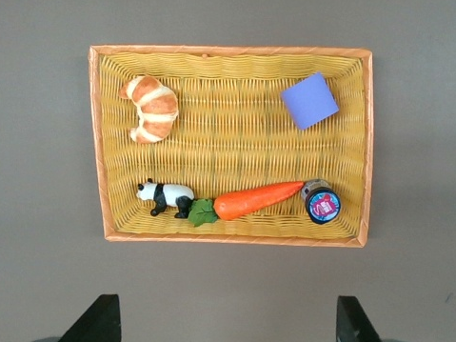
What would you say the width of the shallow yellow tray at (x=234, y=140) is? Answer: Side to side, the width of the shallow yellow tray at (x=234, y=140) is about 278 millimeters.
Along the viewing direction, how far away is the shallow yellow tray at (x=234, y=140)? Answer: The shallow yellow tray at (x=234, y=140) has a depth from the camera of 585 millimeters.
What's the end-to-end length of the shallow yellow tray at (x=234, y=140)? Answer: The maximum extent of the shallow yellow tray at (x=234, y=140) is roughly 397 millimeters.
